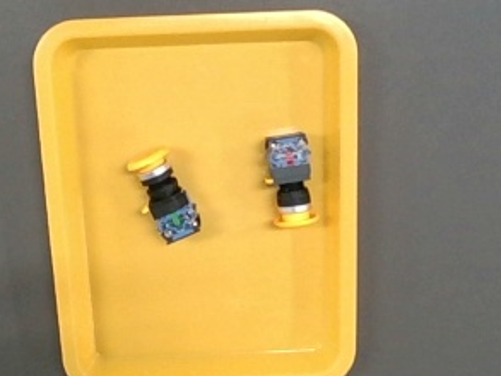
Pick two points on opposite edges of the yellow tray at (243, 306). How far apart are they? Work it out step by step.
Real size ≈ 26.5 cm
Edge pixels: (49, 210), (356, 197)
Size in the image = √((356 - 49)² + (210 - 197)²) = 307 px
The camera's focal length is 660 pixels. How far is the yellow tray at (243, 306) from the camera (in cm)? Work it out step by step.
Distance = focal length · real size / size in the image = 660 · 26.5 / 307 = 57.0 cm
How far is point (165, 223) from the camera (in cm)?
56.6
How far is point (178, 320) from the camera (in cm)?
61.9
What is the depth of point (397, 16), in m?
0.559
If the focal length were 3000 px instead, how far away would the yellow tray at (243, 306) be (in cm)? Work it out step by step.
Distance = focal length · real size / size in the image = 3000 · 26.5 / 307 = 259.0 cm
